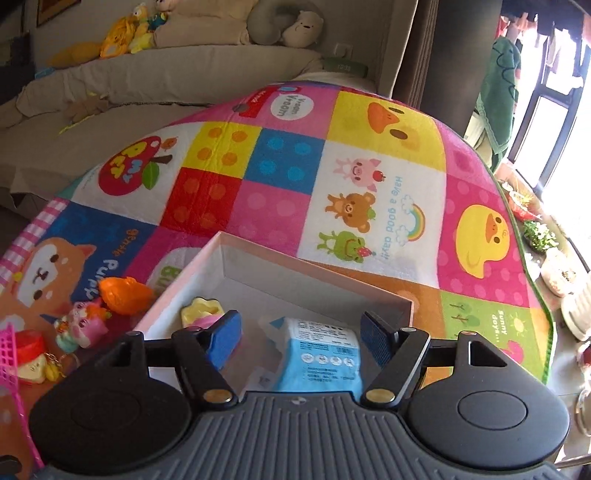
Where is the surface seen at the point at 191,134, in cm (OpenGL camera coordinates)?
(-17.1, 18.3, -38.8)

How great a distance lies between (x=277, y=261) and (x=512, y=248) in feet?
1.325

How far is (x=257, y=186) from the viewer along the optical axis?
1.220 ft

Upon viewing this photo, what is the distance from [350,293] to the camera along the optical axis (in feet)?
0.809

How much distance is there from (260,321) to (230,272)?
0.063 meters

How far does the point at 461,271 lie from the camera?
363mm

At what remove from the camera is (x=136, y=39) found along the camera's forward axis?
2.882 feet

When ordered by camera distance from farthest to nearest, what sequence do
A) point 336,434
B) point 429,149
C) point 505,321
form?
point 429,149, point 505,321, point 336,434

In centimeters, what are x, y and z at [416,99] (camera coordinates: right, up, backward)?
(32.7, 41.9, -63.7)

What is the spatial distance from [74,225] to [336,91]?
522mm

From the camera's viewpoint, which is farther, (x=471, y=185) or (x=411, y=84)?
(x=411, y=84)

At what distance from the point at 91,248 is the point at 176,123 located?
259 millimetres

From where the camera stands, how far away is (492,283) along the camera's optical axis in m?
0.356

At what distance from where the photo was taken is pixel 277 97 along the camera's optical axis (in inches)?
16.99

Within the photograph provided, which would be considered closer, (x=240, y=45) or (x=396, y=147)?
(x=396, y=147)

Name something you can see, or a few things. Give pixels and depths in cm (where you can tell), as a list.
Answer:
- red-yellow toy (31, 350)
- wipes pack (321, 354)
- colourful mat (369, 122): 41.0 cm
- orange toy (123, 293): 24.2 cm
- box (313, 269): 24.6 cm
- pink-yellow toy (203, 314): 21.8 cm

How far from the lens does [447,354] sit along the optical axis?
75mm

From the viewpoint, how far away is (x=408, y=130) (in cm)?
41.0
